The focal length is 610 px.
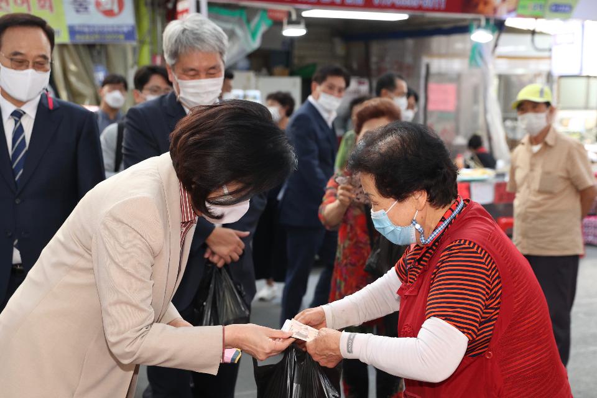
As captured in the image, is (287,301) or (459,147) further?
(459,147)

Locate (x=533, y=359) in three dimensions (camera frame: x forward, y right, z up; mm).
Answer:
(1649, 637, -436)

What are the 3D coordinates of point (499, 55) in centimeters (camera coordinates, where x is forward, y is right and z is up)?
(987, 327, 233)

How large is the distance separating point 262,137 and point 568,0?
7511 mm

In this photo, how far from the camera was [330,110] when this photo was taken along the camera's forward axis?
4.71 metres

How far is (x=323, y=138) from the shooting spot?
445 cm

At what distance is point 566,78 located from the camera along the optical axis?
1144cm

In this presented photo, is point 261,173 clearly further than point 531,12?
No

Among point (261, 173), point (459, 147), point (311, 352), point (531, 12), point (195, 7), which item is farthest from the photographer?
point (459, 147)

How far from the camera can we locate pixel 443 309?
1.53 meters

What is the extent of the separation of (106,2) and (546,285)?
503cm

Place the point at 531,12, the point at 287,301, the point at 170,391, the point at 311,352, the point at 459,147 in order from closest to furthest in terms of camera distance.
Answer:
the point at 311,352
the point at 170,391
the point at 287,301
the point at 531,12
the point at 459,147

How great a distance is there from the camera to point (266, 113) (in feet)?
5.35

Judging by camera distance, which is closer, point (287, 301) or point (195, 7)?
point (287, 301)

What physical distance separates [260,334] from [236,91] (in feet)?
20.5

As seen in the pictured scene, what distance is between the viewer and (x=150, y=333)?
155 centimetres

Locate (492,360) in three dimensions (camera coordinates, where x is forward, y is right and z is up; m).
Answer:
(1.60, 0.51, -0.43)

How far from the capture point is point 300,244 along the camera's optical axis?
168 inches

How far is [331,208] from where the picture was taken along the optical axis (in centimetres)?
307

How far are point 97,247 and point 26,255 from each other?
114 centimetres

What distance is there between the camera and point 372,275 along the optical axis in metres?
2.83

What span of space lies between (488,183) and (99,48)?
4.58 metres

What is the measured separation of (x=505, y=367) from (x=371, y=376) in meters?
2.26
